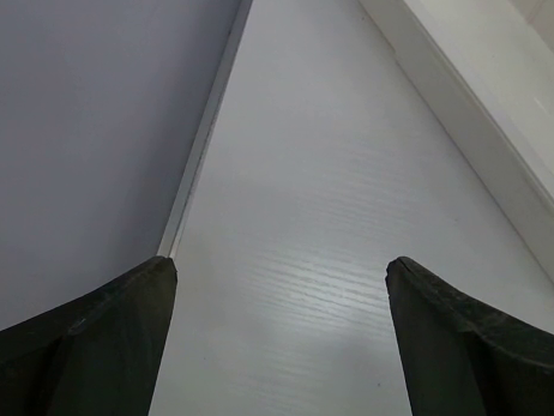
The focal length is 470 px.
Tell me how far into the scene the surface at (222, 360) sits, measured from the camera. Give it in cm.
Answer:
Around 26.1 cm.
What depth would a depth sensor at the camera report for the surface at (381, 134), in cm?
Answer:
Around 28.4 cm.
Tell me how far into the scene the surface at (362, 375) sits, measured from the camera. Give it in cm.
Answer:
Around 24.9 cm.
